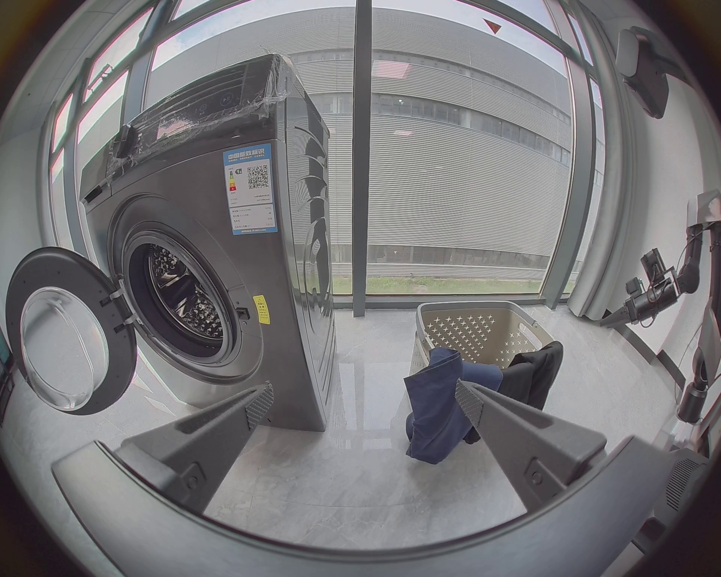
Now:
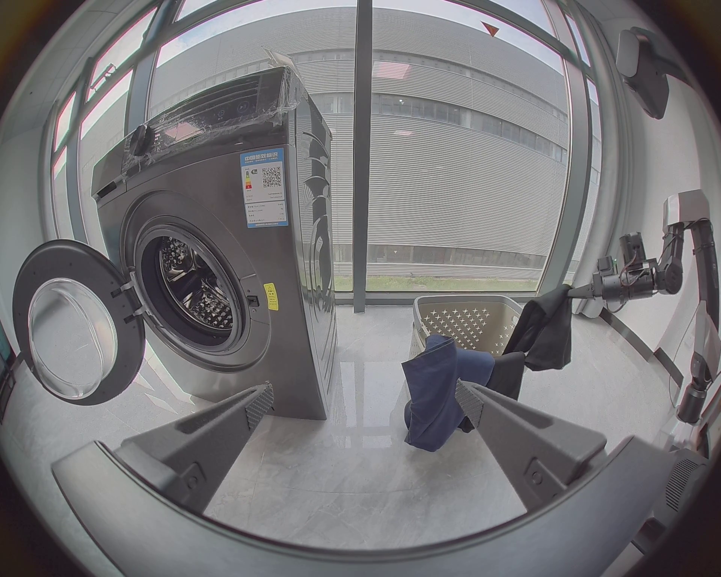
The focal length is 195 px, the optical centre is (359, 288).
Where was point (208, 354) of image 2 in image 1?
[201, 365]
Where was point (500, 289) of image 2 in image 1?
[502, 291]
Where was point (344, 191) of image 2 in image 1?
[343, 191]
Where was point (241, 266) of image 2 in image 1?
[228, 276]
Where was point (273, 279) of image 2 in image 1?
[262, 291]
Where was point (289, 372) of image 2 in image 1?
[284, 386]
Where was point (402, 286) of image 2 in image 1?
[402, 287]
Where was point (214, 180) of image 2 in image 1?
[197, 182]
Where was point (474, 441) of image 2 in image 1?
[477, 452]
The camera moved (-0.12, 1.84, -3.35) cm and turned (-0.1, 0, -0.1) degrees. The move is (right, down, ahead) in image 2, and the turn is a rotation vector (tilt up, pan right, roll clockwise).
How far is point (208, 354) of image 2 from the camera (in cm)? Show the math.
Match in image 1: (201, 365)
Lens distortion: too large to triangulate
Depth ≈ 42.5 cm
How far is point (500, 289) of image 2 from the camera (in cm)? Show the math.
Match in image 1: (502, 291)
Lens distortion: too large to triangulate
Depth ≈ 126.4 cm
